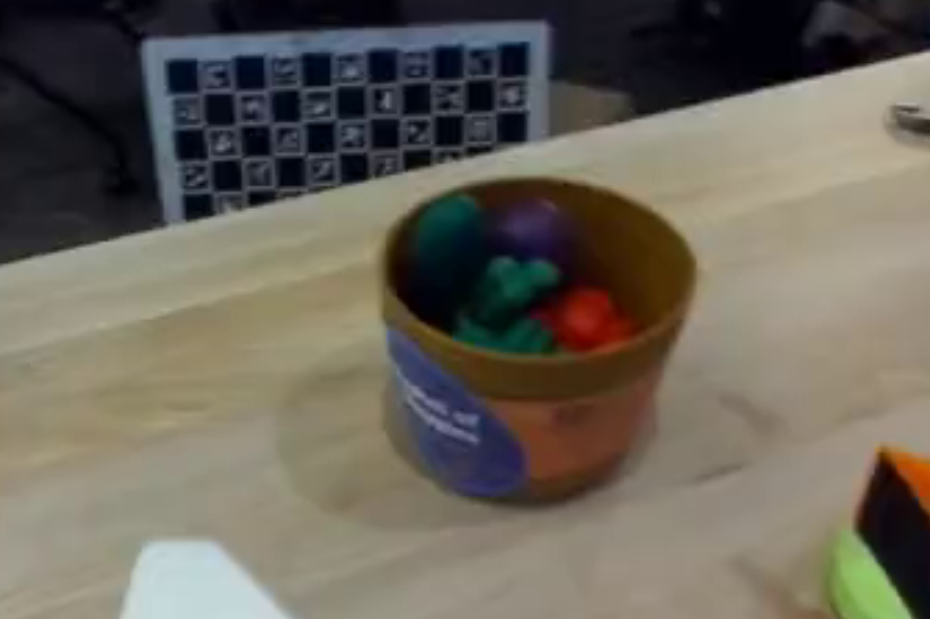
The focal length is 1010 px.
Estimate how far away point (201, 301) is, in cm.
59.4
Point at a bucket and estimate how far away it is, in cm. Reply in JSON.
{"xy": [514, 423], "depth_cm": 42.8}
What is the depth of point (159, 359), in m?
0.555
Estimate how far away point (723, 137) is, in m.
0.722
